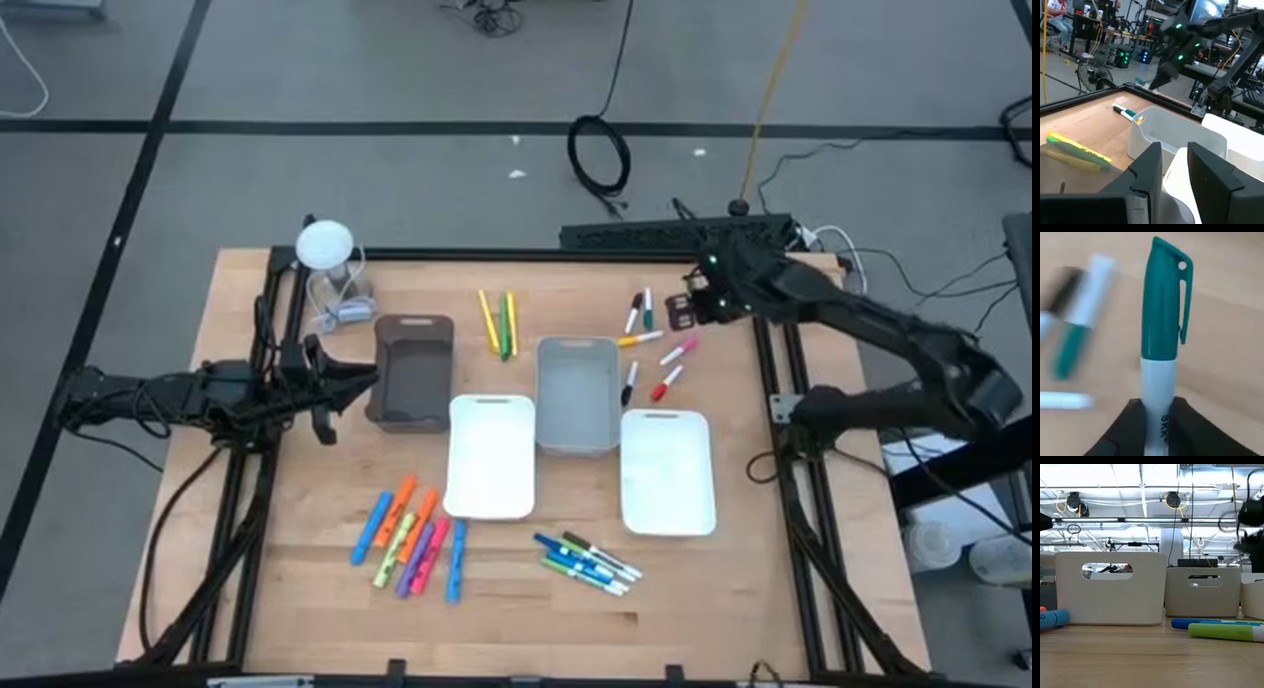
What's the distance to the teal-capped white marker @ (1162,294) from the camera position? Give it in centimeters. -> 9.3 cm
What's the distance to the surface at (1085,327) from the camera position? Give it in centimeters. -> 20.2 cm
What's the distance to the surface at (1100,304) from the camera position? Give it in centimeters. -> 20.8 cm
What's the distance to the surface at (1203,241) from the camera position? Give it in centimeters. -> 21.1 cm
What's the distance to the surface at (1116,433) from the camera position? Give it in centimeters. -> 7.3 cm
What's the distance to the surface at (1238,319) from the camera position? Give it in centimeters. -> 20.0 cm
